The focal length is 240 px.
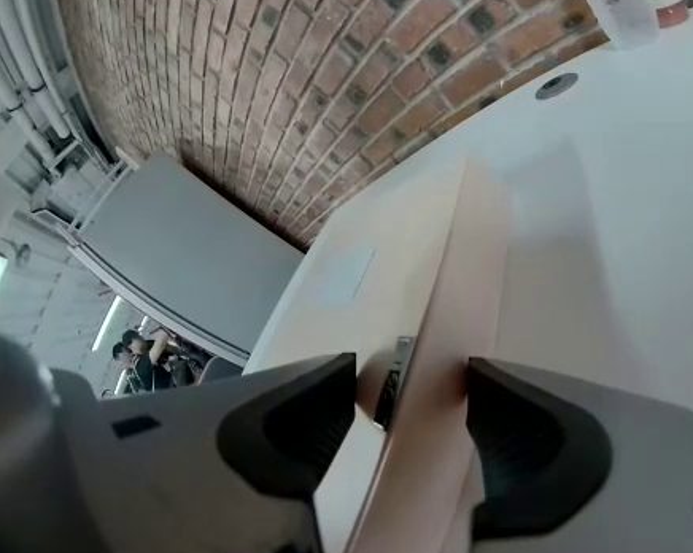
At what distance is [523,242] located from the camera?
135 millimetres

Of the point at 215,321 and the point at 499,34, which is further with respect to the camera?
the point at 215,321

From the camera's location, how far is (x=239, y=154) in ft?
2.586

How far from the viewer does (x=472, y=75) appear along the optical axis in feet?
0.841

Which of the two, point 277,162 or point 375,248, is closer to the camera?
point 375,248

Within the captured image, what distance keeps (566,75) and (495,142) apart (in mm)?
133

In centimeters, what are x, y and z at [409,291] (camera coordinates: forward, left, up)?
(11.6, -3.1, -0.8)

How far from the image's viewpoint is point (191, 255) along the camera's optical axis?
94.2 centimetres

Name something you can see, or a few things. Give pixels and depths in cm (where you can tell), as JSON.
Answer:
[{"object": "brick wall", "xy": [294, 18]}, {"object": "small round cap", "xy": [555, 86], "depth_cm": 15.5}]

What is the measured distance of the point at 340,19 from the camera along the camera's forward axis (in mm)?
272

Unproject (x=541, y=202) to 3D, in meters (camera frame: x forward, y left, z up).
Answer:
(0.133, -0.142, 0.052)

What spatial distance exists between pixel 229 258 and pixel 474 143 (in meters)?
1.003

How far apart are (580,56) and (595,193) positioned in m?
0.261

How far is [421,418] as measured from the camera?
0.095 m

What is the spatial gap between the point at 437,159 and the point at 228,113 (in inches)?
25.81

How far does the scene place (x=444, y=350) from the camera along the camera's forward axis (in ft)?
0.336

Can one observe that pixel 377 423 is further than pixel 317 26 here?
No

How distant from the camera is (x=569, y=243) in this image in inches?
4.06
